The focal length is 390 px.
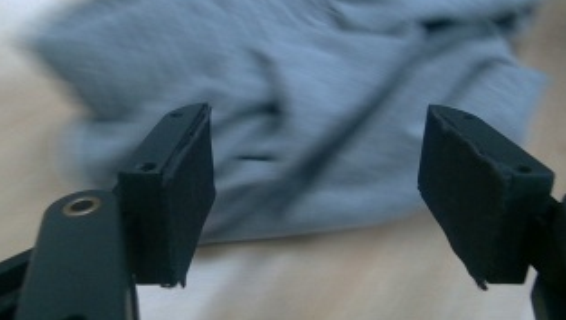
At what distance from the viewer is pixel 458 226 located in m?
0.090

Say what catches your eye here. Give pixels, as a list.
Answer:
- fabric (299, 76)

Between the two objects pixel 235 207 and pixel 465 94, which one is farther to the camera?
pixel 465 94

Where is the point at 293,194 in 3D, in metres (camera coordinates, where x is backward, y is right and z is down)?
(-0.170, 0.005, 0.015)

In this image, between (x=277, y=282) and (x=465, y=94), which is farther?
(x=465, y=94)

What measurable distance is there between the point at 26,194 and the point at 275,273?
110 mm

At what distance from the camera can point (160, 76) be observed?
0.183 meters

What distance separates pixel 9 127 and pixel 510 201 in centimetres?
20.1

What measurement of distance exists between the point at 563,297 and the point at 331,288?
10.5 centimetres

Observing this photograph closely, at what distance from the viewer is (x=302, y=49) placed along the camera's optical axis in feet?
0.665

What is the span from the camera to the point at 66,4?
0.727 ft

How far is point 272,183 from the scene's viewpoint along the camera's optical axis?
166 mm

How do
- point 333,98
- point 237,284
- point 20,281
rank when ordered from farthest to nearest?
point 333,98, point 237,284, point 20,281

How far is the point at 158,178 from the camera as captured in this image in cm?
7.5

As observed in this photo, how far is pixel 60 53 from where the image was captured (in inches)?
6.71

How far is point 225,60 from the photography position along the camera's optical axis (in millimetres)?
194

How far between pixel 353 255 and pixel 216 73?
10.7 centimetres

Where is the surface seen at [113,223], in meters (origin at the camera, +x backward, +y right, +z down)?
(-0.070, -0.030, 0.011)
